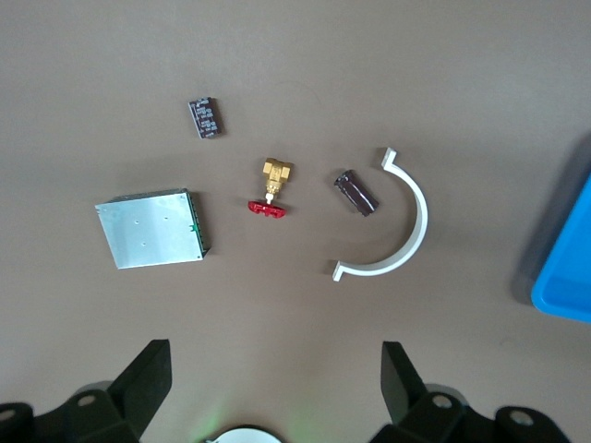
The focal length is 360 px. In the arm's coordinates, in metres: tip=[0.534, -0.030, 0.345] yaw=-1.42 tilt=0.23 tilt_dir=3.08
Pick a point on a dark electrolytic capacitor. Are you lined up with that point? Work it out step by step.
Dark electrolytic capacitor: pixel (347, 182)
Going straight down, the gripper lands at: (302, 192)
Offset right in the image ≈ 0.060 m
Offset up in the image ≈ 0.017 m
Image right, in the arm's axes = (cos(yaw), sin(yaw)) = (cos(-1.42), sin(-1.42)) = (0.150, -0.989)
Image up, in the arm's axes = (-sin(yaw), cos(yaw)) = (0.989, 0.150)
Move = offset right × image right + offset up × image up = 0.060 × (0.150, -0.989) + 0.017 × (0.989, 0.150) = (0.026, -0.057) m
Target = tip + move = (0.534, -0.030) + (0.026, -0.057) = (0.560, -0.087) m
Distance to move = √(0.026² + (-0.057)²) = 0.063 m
Lined up (within 0.02 m)? 0.063 ≥ 0.02, so no
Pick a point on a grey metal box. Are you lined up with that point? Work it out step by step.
Grey metal box: pixel (152, 228)
Going straight down, the gripper lands at: (302, 192)
Offset right in the image ≈ -0.204 m
Offset up in the image ≈ -0.041 m
Image right, in the arm's axes = (cos(yaw), sin(yaw)) = (cos(-1.42), sin(-1.42)) = (0.150, -0.989)
Image up, in the arm's axes = (-sin(yaw), cos(yaw)) = (0.989, 0.150)
Move = offset right × image right + offset up × image up = -0.204 × (0.150, -0.989) + (-0.041) × (0.989, 0.150) = (-0.071, 0.196) m
Target = tip + move = (0.534, -0.030) + (-0.071, 0.196) = (0.463, 0.166) m
Distance to move = √((-0.071)² + 0.196²) = 0.208 m
Lined up (within 0.02 m)? 0.208 ≥ 0.02, so no
